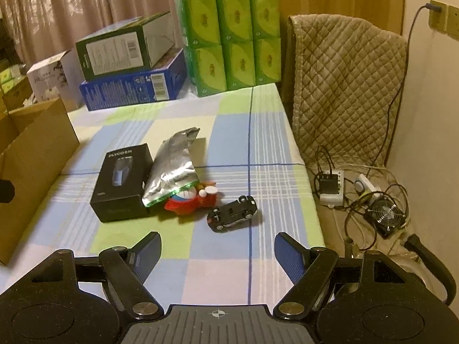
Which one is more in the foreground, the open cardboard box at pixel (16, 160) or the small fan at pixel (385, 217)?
the open cardboard box

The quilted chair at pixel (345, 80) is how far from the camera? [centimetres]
66 centimetres

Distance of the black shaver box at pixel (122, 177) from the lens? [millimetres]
354 millimetres

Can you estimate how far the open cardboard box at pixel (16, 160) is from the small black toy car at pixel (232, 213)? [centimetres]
37 centimetres

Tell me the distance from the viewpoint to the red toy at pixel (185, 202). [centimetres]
32 centimetres

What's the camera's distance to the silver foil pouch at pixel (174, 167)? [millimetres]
331 millimetres

